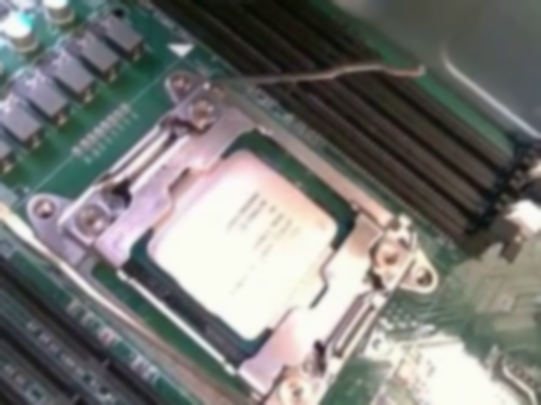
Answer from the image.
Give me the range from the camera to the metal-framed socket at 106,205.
~17cm
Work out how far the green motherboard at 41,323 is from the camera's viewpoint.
~16cm
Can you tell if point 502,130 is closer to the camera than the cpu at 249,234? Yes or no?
no
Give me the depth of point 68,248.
~17cm
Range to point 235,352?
~17cm
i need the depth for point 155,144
~18cm
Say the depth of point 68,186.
~18cm
